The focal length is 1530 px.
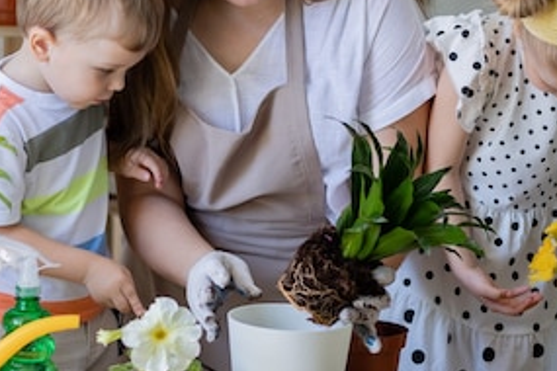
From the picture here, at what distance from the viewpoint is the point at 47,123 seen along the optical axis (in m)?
1.93

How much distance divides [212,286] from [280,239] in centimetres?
39

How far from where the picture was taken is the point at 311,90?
207 cm

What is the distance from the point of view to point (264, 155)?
81.5 inches

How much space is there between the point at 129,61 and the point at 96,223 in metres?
0.26

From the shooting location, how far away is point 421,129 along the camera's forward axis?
6.76 feet

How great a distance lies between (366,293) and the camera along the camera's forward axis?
5.28ft

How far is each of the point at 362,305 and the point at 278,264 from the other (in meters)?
0.53

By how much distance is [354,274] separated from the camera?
160cm

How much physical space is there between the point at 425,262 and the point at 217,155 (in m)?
0.33

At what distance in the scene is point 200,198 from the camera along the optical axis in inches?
82.7

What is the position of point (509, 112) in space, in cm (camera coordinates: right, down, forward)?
(31, -10, 203)

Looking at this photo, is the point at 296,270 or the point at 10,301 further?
the point at 10,301

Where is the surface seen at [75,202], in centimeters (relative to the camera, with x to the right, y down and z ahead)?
(-26, 2, 199)

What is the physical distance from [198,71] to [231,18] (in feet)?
0.29

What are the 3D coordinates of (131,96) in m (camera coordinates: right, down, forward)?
(-0.20, -0.12, 2.04)

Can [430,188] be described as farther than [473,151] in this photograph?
No

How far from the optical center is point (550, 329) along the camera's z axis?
2196 millimetres

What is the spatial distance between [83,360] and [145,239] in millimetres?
181

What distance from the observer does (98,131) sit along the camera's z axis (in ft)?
6.57
